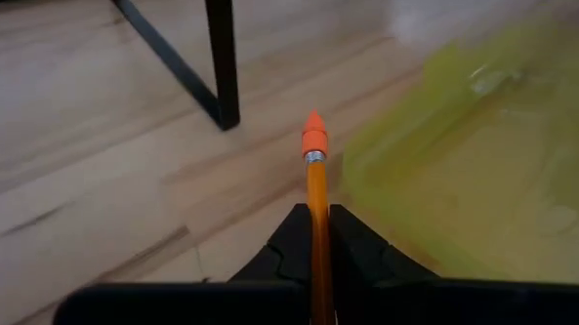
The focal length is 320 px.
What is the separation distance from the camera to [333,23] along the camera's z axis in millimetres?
261

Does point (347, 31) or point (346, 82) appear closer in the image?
point (346, 82)

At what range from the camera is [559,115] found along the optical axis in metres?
0.21

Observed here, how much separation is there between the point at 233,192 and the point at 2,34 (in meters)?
0.20

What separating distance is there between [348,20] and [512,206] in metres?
0.19

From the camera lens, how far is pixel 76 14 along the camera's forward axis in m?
0.24

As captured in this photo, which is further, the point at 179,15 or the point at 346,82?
the point at 179,15

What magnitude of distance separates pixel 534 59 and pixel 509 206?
0.16 metres

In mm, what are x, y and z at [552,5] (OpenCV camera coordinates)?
(261, -156, 316)

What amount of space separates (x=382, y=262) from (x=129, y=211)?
0.412ft

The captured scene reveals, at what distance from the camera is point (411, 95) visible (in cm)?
21.2

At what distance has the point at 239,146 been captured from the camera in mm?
177

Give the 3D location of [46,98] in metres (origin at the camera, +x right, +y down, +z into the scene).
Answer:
(-0.143, -0.038, 0.184)

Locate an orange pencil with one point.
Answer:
(315, 199)

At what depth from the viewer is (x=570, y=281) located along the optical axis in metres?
0.14

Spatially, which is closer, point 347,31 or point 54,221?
point 54,221

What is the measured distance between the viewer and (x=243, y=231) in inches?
5.77

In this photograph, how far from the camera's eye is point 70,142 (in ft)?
0.55
